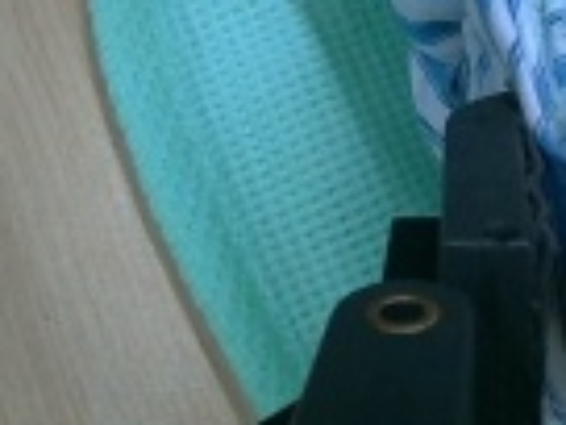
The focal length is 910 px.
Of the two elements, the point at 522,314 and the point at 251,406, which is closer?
the point at 522,314

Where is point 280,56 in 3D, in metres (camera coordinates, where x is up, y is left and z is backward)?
(0.027, 0.000, -0.158)

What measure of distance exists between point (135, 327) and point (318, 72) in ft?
0.165

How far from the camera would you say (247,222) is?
6.00 inches

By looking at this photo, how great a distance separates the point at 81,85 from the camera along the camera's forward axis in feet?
0.511

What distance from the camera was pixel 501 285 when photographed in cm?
7.4

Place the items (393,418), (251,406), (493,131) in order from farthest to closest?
(251,406) > (493,131) > (393,418)

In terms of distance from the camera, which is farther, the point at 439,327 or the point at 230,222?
the point at 230,222

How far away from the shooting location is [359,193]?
0.502 ft

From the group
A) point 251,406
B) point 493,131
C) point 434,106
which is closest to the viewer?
point 493,131

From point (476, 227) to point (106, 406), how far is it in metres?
0.084

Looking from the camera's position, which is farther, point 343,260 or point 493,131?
point 343,260

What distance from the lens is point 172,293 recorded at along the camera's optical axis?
149 millimetres

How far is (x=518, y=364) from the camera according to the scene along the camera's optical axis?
0.075 m

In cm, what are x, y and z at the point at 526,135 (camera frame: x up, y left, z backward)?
(0.8, -2.5, -9.0)

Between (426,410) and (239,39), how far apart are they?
10.9 centimetres

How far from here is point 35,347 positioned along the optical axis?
14.5 cm

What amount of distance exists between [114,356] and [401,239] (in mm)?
73

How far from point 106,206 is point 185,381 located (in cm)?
3.0

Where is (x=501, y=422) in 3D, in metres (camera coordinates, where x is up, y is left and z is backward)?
(-0.018, -0.018, -0.076)

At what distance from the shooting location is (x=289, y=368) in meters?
0.145

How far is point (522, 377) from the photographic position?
7.5cm

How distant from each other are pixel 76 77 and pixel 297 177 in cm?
3.9
